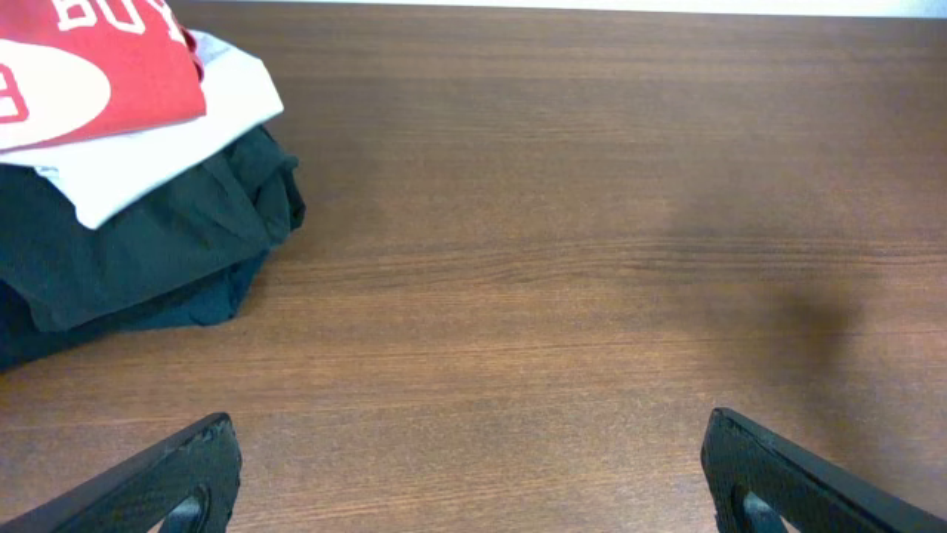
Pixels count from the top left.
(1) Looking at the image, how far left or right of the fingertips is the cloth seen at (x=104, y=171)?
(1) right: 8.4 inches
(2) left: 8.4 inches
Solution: 2
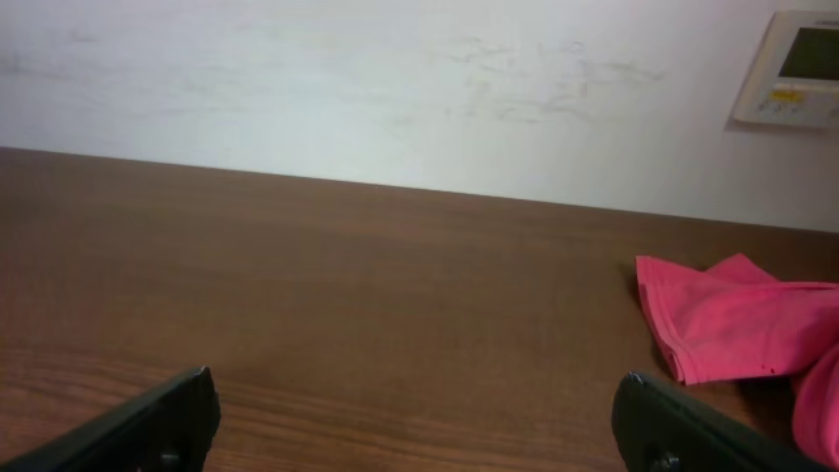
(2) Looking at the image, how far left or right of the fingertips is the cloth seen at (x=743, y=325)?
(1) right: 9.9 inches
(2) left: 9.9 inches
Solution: 1
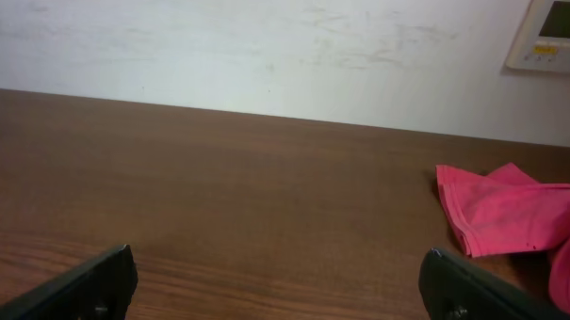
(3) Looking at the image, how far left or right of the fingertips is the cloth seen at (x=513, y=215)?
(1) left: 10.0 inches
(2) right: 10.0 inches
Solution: 2
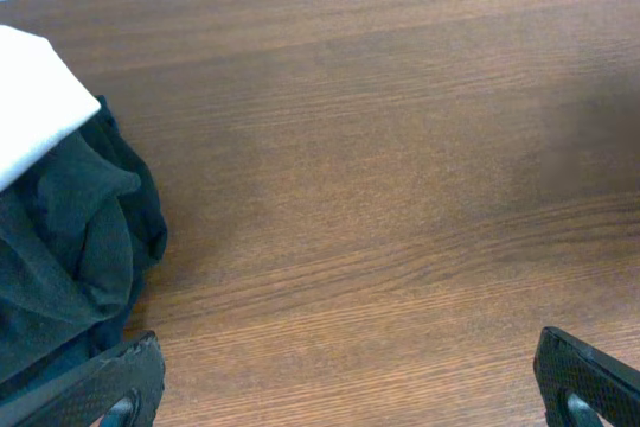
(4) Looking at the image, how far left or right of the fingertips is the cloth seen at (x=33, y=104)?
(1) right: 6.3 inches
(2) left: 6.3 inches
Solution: 2
